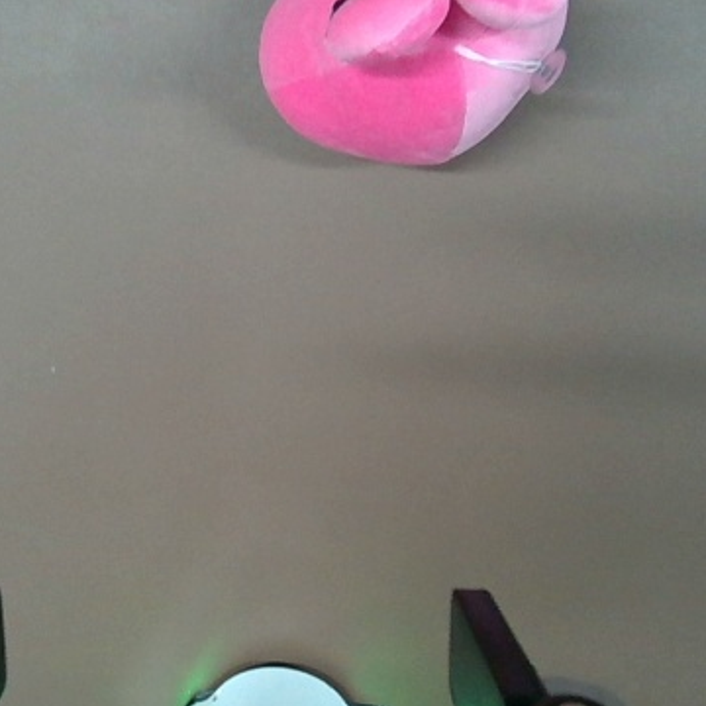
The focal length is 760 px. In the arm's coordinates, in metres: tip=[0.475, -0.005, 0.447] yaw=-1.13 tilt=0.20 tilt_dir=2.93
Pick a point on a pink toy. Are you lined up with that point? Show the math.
Pink toy: at (408, 38)
Spot straight below the gripper: (331, 292)
Gap right in the image ≈ 0.046 m
Gap up in the image ≈ 0.154 m
Image right, in the arm's axes = (cos(yaw), sin(yaw)) = (cos(-1.13), sin(-1.13)) = (0.427, -0.904)
Image up, in the arm's axes = (-sin(yaw), cos(yaw)) = (0.904, 0.427)
Move = gap right * image right + gap up * image up = 0.046 * (0.427, -0.904) + 0.154 * (0.904, 0.427) = (0.159, 0.024) m
Goal = tip + move = (0.475, -0.005) + (0.159, 0.024) = (0.634, 0.019) m
Distance to move = sqrt(0.159^2 + 0.024^2) = 0.161 m
Lined up (within 0.02 m)? 0.161 >= 0.02, so no
